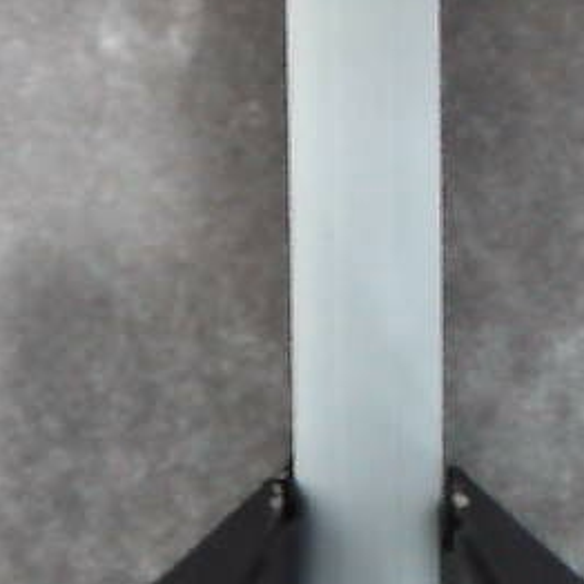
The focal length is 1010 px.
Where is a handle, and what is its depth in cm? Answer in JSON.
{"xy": [364, 210], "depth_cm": 11.2}
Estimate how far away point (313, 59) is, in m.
0.110
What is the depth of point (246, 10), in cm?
13.6
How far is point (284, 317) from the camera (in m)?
0.135
